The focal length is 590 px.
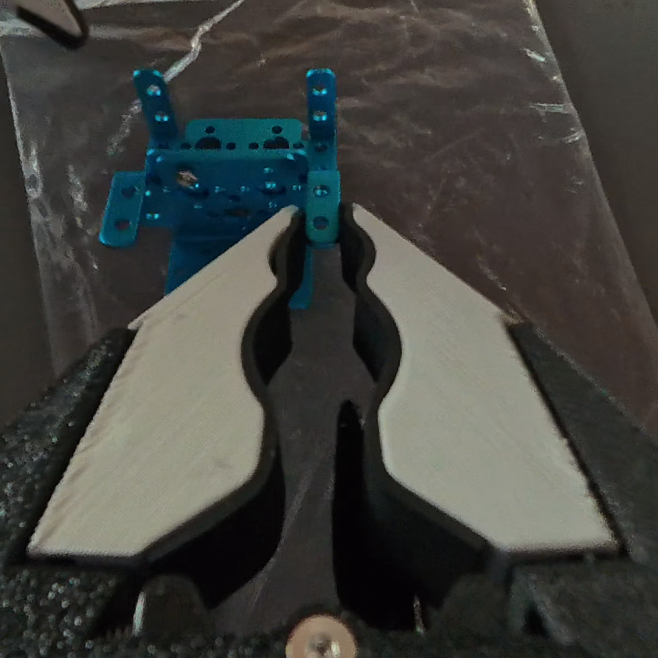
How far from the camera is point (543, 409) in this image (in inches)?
3.21

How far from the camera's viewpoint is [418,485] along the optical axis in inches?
2.84

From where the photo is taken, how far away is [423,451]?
0.250ft

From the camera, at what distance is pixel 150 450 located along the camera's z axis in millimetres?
77

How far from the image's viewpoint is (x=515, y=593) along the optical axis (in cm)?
6.4

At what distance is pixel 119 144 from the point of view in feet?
0.61
